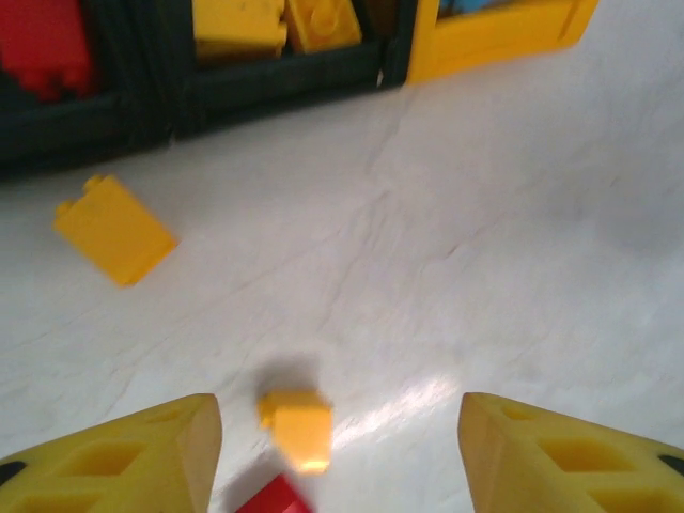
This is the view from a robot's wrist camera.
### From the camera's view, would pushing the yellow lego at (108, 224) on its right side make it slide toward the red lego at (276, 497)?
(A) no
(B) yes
A

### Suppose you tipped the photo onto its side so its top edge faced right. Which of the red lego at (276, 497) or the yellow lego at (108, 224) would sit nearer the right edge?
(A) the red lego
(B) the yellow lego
B

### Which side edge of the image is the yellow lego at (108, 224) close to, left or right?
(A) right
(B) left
B

